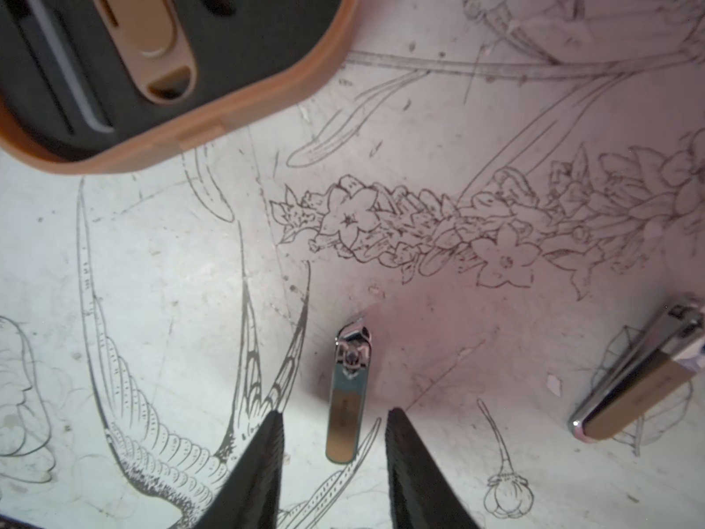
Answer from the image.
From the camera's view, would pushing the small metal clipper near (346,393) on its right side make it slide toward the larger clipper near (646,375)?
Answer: no
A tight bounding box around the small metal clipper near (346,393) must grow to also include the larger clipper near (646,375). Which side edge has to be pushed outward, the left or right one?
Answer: right
